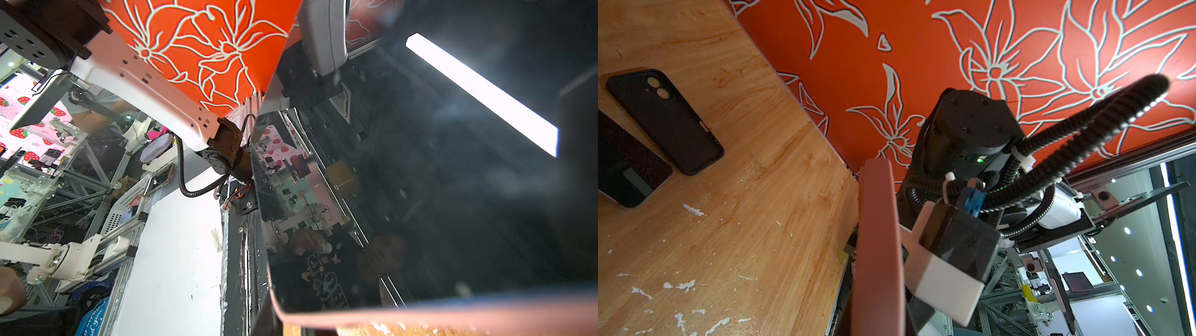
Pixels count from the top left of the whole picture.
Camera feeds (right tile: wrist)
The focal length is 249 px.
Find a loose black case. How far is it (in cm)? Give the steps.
Location: (663, 120)
Edge pixels: (646, 134), (685, 100)
Size in the image = sqrt((685 - 646)^2 + (134 - 100)^2) = 52 px
True size ≈ 7.7 cm
Depth = focal length * true size / size in the image = 249 * 7.7 / 52 = 36.9 cm
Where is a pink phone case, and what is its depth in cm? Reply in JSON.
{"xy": [878, 273], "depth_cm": 6.4}
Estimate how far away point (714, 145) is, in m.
0.405
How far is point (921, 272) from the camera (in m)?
0.115
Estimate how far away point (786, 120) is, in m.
0.587
